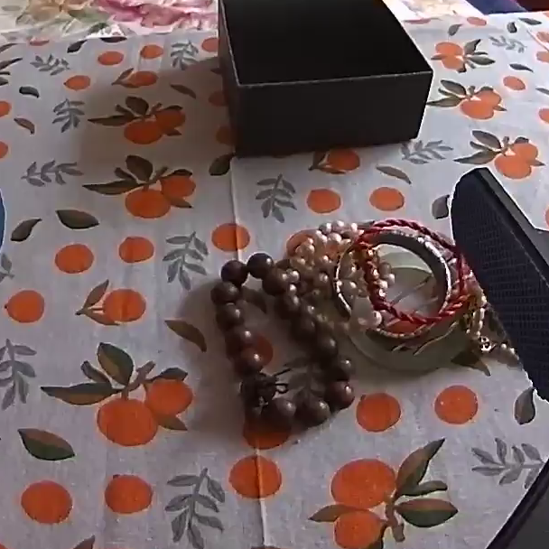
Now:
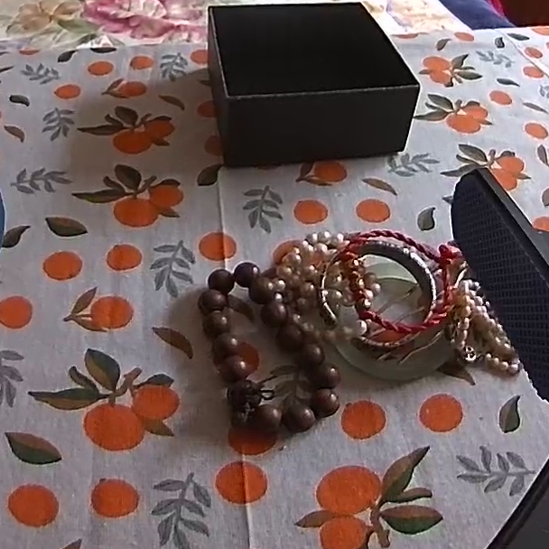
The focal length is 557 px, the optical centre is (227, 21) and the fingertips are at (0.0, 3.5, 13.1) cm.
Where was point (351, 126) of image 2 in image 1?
[364, 113]
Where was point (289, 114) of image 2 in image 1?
[303, 99]
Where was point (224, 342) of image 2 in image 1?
[238, 334]
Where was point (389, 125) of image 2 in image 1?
[402, 111]
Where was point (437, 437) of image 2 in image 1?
[452, 429]
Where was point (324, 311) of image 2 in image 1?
[338, 303]
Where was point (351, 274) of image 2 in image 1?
[366, 265]
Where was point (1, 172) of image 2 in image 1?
[11, 164]
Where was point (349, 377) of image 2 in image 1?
[364, 369]
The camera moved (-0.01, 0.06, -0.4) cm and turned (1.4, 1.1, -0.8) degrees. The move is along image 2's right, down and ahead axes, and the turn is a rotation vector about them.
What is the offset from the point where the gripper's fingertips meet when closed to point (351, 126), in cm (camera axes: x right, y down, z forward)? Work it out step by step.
In image 1: (364, 113)
Lens distortion: small
Corrected for the turn = (364, 113) rotated by (-1.4, -1.1, 0.8) degrees = (352, 128)
Disparity in y = 128 - 126 = 2 px, too small to triangulate
Estimated depth: about 34.7 cm
Right of the camera: about 8.0 cm
Down from the camera: about 6.8 cm
From the fingertips = (right, down, depth) - fingertips = (8.0, 6.8, 34.7) - (0.0, 3.5, 13.1) = (8.0, 3.3, 21.6) cm
Would the fingertips close on that exact spot? no
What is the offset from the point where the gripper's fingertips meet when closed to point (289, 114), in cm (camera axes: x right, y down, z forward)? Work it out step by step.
In image 1: (303, 99)
Lens distortion: small
Corrected for the turn = (303, 99) rotated by (-1.4, -1.1, 0.8) degrees = (291, 114)
Disparity in x = 291 - 289 = 2 px, too small to triangulate
Estimated depth: about 33.6 cm
Right of the camera = (x - centre x) * depth / focal length = (289 - 227) * 33.6 / 557 = 3.7 cm
Down from the camera = (y - centre y) * depth / focal length = (114 - 21) * 33.6 / 557 = 5.6 cm
From the fingertips = (right, down, depth) - fingertips = (3.7, 5.6, 33.6) - (0.0, 3.5, 13.1) = (3.7, 2.1, 20.5) cm
Would the fingertips close on that exact spot? no
